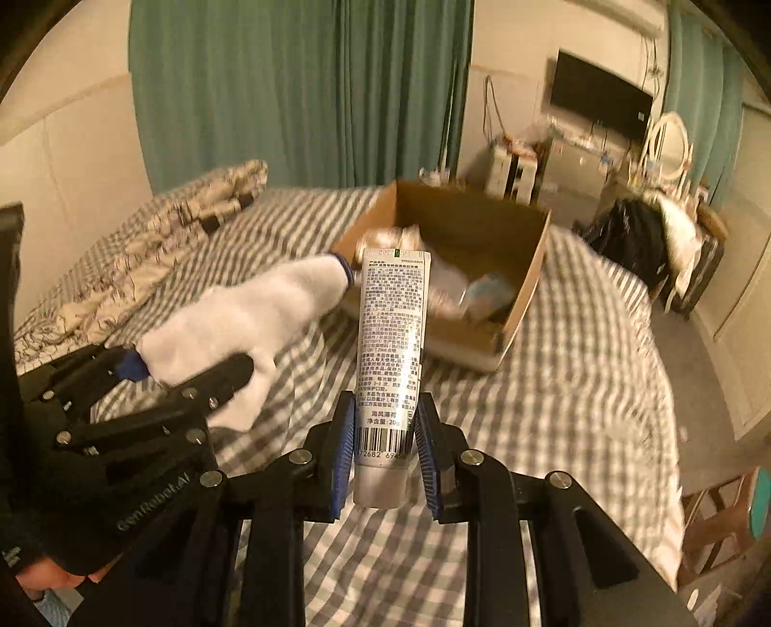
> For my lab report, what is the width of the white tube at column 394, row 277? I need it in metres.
~0.023 m
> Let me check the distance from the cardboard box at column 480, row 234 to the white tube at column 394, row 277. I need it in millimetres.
~316 mm
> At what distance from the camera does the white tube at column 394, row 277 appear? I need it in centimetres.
~11.5 cm
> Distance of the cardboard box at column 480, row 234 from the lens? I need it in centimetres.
~38.4 cm
